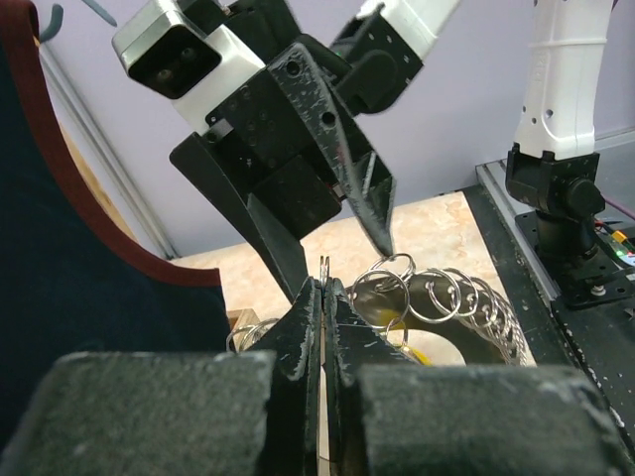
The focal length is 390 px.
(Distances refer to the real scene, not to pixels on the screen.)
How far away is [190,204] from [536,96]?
728 millimetres

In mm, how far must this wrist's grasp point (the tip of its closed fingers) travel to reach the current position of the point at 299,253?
94

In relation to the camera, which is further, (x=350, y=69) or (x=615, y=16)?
(x=615, y=16)

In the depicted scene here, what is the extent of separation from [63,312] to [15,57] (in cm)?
18.4

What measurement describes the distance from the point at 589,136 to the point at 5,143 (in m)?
0.499

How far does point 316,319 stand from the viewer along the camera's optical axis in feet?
0.337

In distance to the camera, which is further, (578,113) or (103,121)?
(103,121)

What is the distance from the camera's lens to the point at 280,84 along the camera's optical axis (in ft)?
0.684

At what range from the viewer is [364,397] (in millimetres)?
33

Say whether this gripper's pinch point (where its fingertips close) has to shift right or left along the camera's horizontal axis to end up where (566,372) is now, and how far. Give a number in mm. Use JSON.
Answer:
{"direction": "right", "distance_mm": 20}

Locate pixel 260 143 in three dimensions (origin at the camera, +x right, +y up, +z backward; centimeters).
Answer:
(-3.7, 5.7, -23.1)

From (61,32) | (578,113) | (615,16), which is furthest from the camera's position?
(61,32)

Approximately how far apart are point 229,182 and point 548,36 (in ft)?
1.109

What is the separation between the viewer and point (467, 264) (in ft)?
1.778

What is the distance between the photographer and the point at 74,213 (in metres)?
0.281

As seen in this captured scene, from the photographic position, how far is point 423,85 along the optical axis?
2.290 ft

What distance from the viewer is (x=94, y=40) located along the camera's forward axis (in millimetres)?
723

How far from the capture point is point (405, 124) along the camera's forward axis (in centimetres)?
74.0

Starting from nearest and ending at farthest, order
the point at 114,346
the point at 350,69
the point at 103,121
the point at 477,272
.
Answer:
the point at 350,69 → the point at 114,346 → the point at 477,272 → the point at 103,121

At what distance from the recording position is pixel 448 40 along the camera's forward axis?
0.654 m

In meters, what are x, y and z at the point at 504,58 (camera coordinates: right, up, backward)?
(0.313, 0.311, -0.661)

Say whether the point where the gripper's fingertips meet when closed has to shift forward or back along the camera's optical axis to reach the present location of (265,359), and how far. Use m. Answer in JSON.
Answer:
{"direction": "back", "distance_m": 0.114}

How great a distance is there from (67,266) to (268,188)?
17.4 centimetres

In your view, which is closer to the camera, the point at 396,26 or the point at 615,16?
the point at 396,26

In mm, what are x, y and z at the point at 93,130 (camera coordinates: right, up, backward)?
(-479, 227, -804)

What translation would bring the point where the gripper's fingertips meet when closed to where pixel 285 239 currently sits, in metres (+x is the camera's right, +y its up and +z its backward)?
(-0.024, 0.019, -0.090)

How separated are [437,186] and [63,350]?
690 mm
